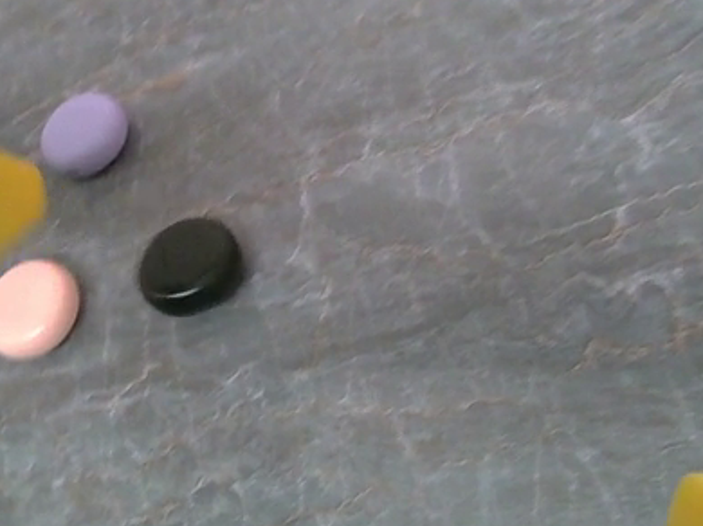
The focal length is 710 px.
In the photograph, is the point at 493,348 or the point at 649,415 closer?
the point at 649,415

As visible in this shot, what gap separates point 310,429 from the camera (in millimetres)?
282

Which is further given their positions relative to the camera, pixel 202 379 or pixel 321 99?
pixel 321 99

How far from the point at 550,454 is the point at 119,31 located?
34.4 centimetres

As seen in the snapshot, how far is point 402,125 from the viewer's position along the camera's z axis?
1.090ft

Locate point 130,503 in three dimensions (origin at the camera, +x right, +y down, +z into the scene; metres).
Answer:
(-0.092, 0.099, 0.289)

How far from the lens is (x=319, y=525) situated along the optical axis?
26.5 cm

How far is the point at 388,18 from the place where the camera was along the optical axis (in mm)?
364

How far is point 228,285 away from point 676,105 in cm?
20.5

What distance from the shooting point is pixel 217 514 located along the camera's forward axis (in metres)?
0.28

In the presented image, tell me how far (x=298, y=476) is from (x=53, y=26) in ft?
1.12

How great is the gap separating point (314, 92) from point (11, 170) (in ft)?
0.58

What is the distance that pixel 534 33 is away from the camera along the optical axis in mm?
334

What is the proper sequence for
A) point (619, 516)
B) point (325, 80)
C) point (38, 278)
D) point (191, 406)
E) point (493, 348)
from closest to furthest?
point (619, 516) → point (493, 348) → point (191, 406) → point (38, 278) → point (325, 80)

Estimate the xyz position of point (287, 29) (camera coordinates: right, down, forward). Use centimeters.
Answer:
(-3.5, -12.8, 38.2)

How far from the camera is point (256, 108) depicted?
36.3cm

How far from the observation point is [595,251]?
281 millimetres

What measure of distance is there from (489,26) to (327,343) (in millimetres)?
175

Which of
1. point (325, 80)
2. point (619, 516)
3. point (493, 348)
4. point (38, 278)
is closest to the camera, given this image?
point (619, 516)

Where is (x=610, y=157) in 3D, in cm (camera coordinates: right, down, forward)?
(10.7, -4.4, 29.6)

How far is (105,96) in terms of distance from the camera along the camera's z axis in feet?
1.23

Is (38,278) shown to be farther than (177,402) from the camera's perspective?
Yes

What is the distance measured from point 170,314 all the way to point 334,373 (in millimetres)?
79
